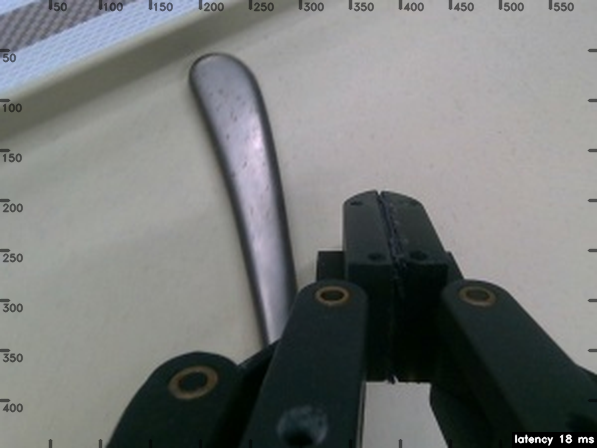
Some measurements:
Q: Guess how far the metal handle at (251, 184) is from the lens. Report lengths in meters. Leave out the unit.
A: 0.121
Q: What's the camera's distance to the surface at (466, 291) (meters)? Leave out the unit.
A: 0.072
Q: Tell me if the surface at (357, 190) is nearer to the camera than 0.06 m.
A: No
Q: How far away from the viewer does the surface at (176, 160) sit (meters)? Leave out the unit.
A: 0.120
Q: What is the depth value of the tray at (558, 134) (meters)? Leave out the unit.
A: 0.142
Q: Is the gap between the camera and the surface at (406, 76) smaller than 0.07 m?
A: No
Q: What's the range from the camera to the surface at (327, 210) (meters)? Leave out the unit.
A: 0.124
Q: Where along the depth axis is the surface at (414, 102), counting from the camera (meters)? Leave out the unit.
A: 0.135
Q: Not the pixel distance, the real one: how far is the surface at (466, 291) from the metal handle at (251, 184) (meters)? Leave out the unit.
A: 0.069
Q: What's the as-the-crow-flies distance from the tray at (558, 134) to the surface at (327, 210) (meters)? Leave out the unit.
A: 0.088
